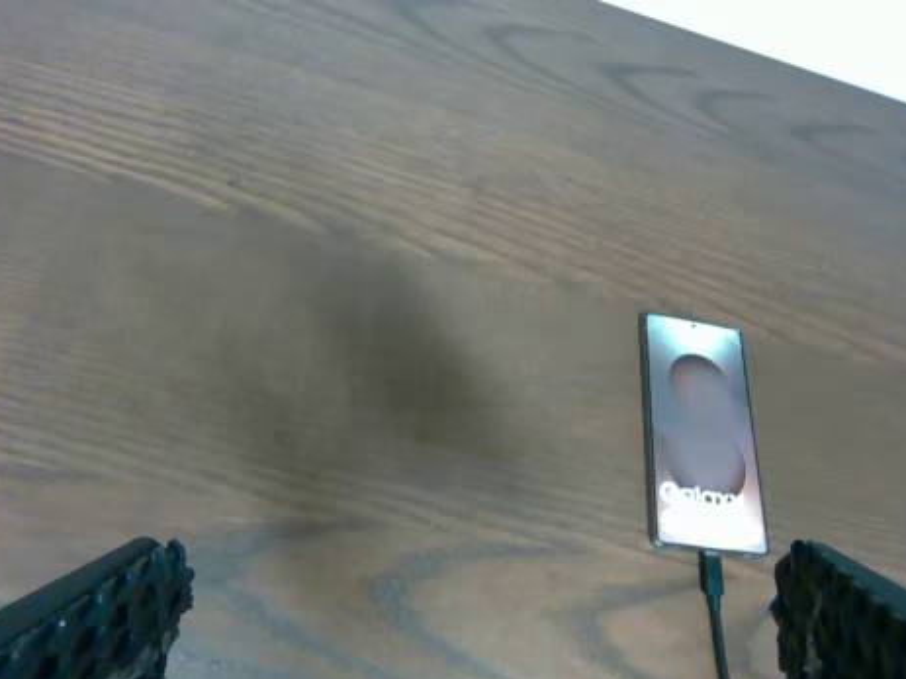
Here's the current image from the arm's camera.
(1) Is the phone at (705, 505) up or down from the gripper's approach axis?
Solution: Down.
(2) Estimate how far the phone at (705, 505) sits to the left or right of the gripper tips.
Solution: Right by 13.9 cm.
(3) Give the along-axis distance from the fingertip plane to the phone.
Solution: 24.3 cm.
